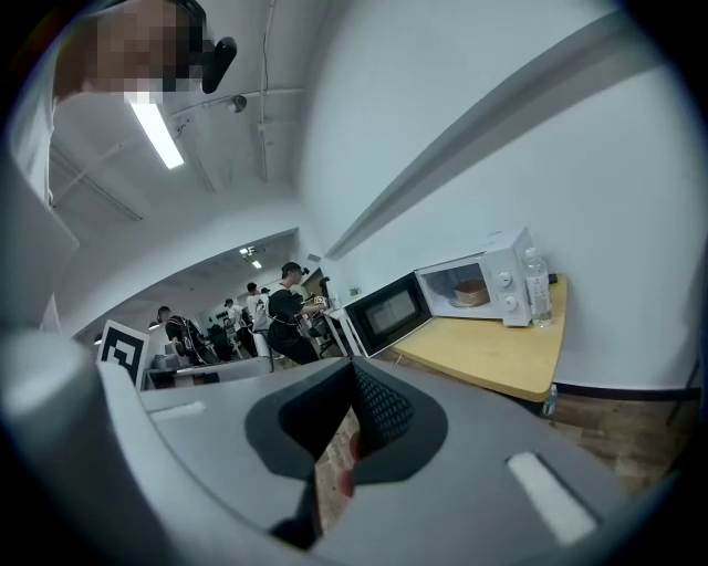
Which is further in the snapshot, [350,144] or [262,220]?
[262,220]

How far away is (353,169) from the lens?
113.6 centimetres

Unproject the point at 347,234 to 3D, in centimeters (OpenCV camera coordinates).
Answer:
(-6.9, -50.6, 187.3)

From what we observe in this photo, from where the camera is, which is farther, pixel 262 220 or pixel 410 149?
pixel 262 220

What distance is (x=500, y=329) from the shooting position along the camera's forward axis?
0.417 meters

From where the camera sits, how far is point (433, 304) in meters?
0.721

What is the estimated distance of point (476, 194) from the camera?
2.130 feet

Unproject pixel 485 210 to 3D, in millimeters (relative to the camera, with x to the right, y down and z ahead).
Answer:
(629, -329, 649)

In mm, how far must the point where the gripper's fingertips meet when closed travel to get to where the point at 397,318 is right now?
642

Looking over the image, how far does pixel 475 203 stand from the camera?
0.678 metres

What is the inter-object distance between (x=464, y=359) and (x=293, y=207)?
3.015 meters

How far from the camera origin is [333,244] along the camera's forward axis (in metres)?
2.138

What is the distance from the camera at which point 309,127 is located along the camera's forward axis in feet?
4.505

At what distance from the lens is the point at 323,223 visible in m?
2.150

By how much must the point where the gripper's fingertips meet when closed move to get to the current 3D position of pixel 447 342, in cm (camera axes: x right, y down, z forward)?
(33.4, 16.8, 41.4)

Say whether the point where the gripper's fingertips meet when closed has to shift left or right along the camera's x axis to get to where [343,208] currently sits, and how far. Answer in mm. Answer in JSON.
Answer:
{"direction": "left", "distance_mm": 93}

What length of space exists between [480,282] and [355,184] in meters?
1.090

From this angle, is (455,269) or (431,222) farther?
(431,222)

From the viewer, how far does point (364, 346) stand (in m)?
0.650

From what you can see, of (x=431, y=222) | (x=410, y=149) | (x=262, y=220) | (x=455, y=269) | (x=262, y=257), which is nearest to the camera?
(x=410, y=149)

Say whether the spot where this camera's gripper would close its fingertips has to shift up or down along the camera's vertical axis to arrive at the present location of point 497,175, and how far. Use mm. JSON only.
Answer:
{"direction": "up", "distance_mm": 506}

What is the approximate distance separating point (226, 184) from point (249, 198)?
0.538 m

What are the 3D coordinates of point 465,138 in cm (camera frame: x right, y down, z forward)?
(51.6, -65.2, 55.2)

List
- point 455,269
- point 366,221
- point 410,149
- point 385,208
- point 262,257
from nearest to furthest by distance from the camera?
1. point 410,149
2. point 455,269
3. point 385,208
4. point 366,221
5. point 262,257

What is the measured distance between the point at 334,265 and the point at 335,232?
92.5 cm

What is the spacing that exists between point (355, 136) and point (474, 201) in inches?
34.38

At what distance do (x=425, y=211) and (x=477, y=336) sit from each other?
79.3cm
